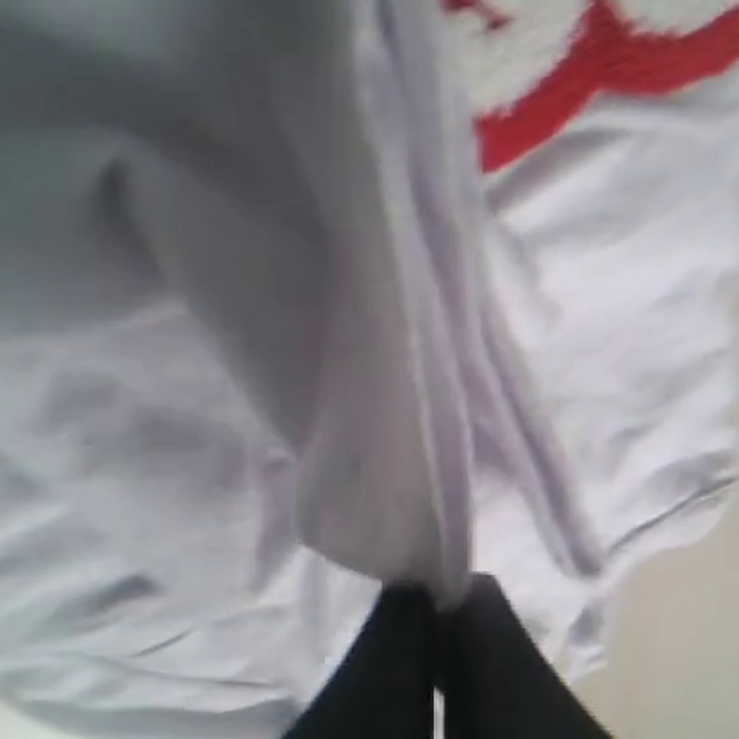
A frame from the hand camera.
The cloth at (222, 347) sits 149 millimeters from the camera.
In the wrist camera view, aligning the jaws with the cloth at (222, 347) takes a move of 36 millimeters to the left and 27 millimeters up.
